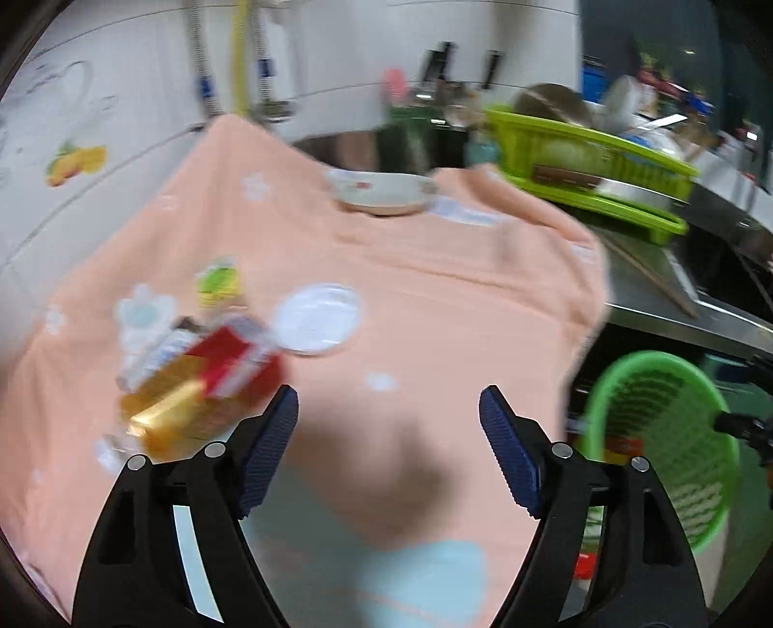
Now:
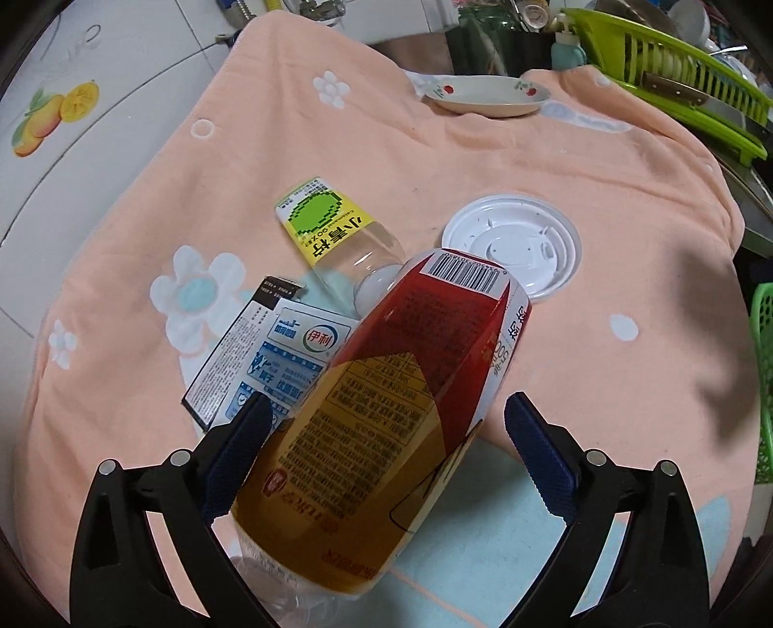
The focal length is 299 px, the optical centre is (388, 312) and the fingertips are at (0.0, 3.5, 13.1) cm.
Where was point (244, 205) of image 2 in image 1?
[184, 264]
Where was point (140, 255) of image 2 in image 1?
[114, 281]
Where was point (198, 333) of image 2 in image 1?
[139, 341]
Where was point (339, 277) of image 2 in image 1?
[214, 323]
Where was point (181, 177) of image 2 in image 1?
[148, 235]
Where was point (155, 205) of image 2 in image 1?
[130, 251]
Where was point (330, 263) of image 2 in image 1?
[211, 314]
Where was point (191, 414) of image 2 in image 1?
[122, 386]
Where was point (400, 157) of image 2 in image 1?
[290, 245]
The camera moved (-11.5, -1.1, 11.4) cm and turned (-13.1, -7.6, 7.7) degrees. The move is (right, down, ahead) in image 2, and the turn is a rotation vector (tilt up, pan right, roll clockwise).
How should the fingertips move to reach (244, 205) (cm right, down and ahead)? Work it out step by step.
Match in image 1: (184, 264)
Lens distortion: too large to triangulate
Depth ≈ 24.4 cm
Right of the camera ≈ -13.4 cm
Down from the camera ≈ -10.0 cm
Offset = (right, down, depth) − fingertips = (-13.4, -10.0, 24.4) − (0.0, 3.5, 13.1) = (-13.4, -13.5, 11.3) cm
Is that point where the fingertips would close? no
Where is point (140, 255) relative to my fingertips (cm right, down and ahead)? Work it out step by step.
Match in image 1: (114, 281)
Lens distortion: too large to triangulate
Depth ≈ 18.1 cm
Right of the camera ≈ -20.6 cm
Down from the camera ≈ -4.7 cm
Offset = (right, down, depth) − fingertips = (-20.6, -4.7, 18.1) − (0.0, 3.5, 13.1) = (-20.6, -8.2, 5.0) cm
Is that point where the fingertips would close? no
